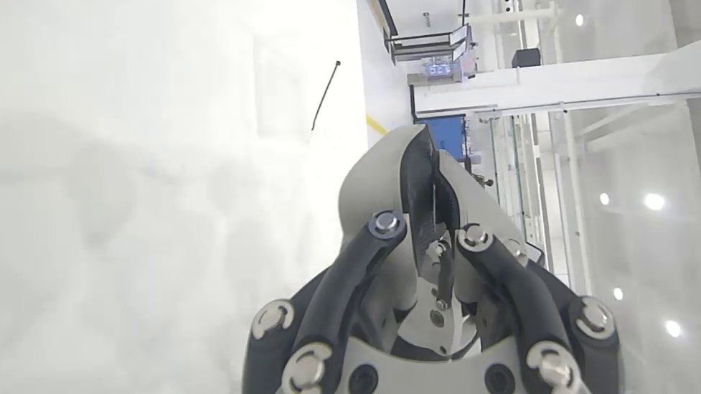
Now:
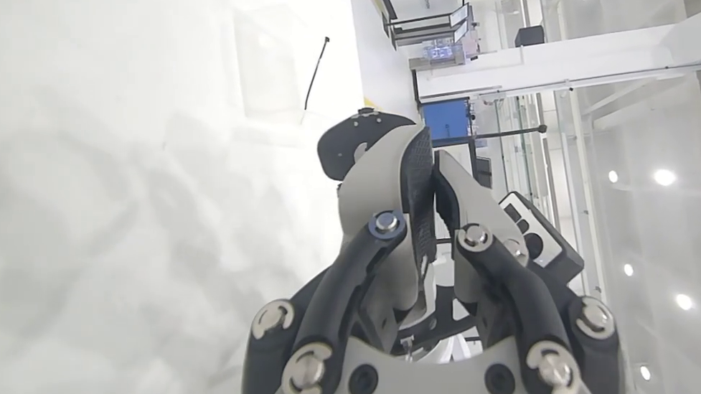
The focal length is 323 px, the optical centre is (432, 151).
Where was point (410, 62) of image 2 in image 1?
[408, 77]
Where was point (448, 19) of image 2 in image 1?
[448, 38]
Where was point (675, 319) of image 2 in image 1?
[664, 345]
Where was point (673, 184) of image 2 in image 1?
[663, 208]
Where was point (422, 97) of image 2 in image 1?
[419, 112]
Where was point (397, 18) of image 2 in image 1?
[397, 34]
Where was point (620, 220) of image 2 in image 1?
[610, 243]
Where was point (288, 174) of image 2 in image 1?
[293, 190]
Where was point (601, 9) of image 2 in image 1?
[596, 36]
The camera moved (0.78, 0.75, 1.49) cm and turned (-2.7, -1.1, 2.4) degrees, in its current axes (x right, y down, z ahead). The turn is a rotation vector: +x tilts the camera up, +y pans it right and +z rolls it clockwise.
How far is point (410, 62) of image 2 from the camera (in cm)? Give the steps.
Match in image 1: (408, 77)
Lens distortion: small
Without the rotation = (408, 77) rotated by (2.7, 1.1, -2.4) degrees = (411, 62)
Parallax in x = 411 - 410 = 1 px, too small to triangulate
Depth ≈ 437.1 cm
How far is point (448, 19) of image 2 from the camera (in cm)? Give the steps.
Match in image 1: (448, 38)
Lens distortion: small
Without the rotation = (448, 38) rotated by (2.7, 1.1, -2.4) degrees = (449, 20)
Parallax in x = 449 - 448 = 1 px, too small to triangulate
Depth ≈ 354.9 cm
